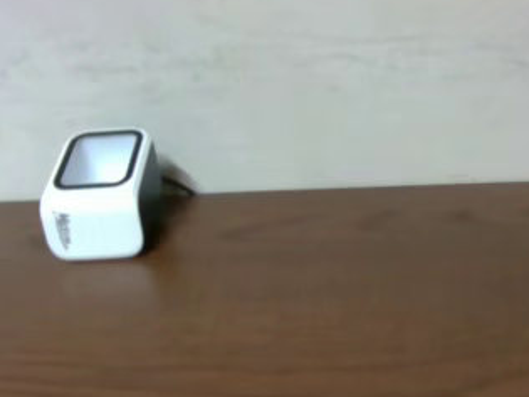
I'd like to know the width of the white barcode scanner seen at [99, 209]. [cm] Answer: 10.3
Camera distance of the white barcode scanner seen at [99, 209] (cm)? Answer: 47.0
